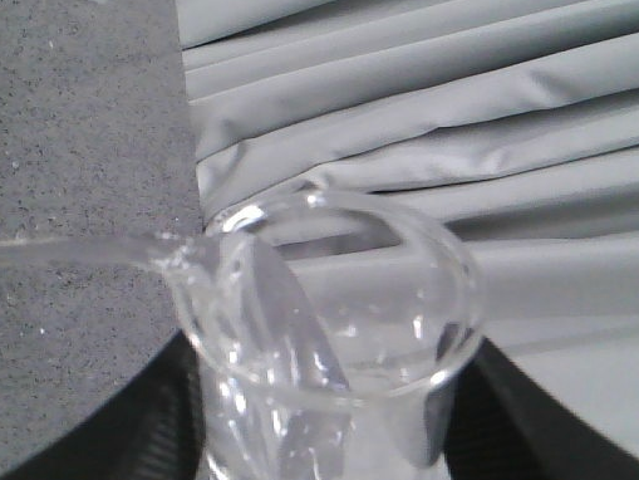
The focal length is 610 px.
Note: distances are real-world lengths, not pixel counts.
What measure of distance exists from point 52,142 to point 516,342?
42.7 cm

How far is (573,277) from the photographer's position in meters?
0.53

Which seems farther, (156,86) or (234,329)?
(156,86)

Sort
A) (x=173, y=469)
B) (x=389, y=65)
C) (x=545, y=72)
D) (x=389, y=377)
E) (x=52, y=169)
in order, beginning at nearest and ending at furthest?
(x=173, y=469) → (x=389, y=377) → (x=52, y=169) → (x=545, y=72) → (x=389, y=65)

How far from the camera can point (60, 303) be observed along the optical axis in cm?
42.9

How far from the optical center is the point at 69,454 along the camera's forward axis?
7.6 cm

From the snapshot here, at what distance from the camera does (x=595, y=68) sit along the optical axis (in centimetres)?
50.4

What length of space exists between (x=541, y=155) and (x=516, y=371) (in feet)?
1.51

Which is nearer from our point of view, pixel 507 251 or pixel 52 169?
pixel 52 169

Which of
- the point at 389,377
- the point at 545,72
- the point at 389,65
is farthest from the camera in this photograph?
the point at 389,65

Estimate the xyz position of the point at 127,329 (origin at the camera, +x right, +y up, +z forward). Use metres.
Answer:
(-0.151, -0.070, 0.495)

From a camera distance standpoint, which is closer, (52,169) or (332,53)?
(52,169)

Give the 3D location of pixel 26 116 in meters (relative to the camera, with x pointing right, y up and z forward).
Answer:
(-0.197, 0.083, 0.417)

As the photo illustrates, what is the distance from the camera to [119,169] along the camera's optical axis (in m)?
0.51

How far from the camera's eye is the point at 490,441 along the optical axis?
9.1 cm

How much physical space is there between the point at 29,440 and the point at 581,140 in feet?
1.52

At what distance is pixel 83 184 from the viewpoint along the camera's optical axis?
0.46m

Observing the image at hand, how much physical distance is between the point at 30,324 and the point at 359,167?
0.967ft

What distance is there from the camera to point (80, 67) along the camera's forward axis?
0.48 m

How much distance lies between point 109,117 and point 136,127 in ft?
0.12

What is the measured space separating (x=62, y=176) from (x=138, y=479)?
0.41m

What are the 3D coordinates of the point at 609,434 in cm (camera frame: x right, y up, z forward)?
(25.9, -17.2, 55.7)

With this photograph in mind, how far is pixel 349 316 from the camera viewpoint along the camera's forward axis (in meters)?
0.15
